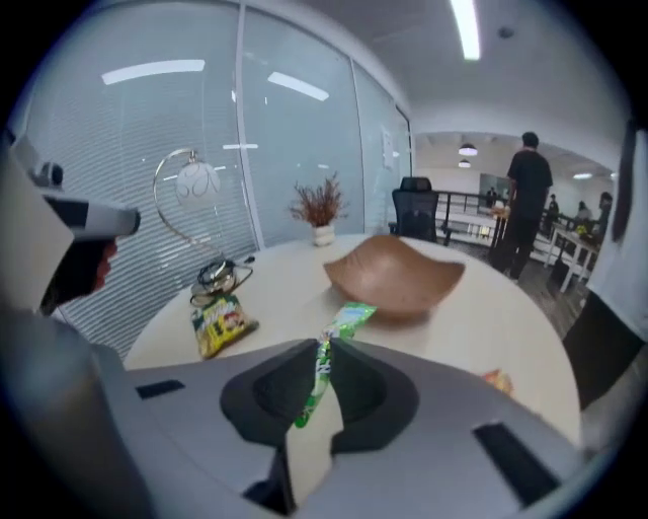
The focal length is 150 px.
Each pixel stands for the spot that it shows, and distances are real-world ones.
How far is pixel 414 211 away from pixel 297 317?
1669 mm

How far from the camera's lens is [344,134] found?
39.78 inches

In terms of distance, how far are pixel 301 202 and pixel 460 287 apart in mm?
614

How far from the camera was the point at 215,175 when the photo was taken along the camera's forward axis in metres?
0.320

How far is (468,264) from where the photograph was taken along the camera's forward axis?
364 millimetres

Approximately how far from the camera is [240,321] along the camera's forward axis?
0.250m

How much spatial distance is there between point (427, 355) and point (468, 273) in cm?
30.4

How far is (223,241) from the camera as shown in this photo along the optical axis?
2.100ft

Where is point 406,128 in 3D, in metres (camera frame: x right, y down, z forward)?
(1.482, -2.433, 2.077)

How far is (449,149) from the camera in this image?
216.1 centimetres

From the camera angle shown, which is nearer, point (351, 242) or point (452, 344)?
point (452, 344)

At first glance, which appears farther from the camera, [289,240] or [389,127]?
[389,127]

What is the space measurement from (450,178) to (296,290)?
3.770m

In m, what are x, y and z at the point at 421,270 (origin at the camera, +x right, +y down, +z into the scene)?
(0.203, 0.019, 0.292)

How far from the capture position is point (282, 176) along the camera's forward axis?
0.765 metres

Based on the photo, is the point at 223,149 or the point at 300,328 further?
the point at 223,149

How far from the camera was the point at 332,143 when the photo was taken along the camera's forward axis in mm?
950
